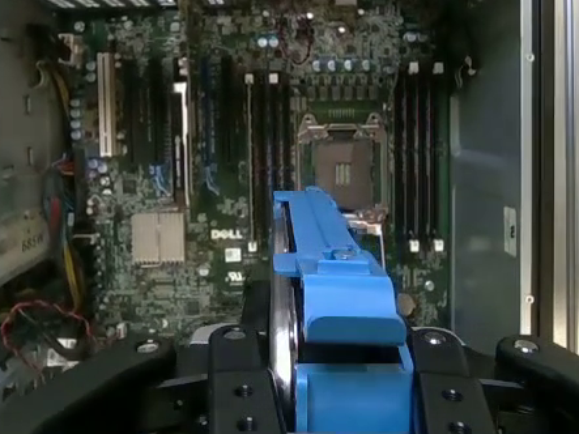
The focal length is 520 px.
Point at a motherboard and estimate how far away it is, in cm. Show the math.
Position in the image: (178, 217)
Endpoints: (76, 179), (447, 150)
Apparent size = √((447 − 76)² + (179 − 150)²) = 372 px
Actual size ≈ 31.7 cm
Depth = focal length × actual size ÷ apparent size = 520 × 31.7 ÷ 372 = 44.3 cm
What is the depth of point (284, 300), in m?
0.12
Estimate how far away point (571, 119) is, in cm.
46.7
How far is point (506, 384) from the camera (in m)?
0.10
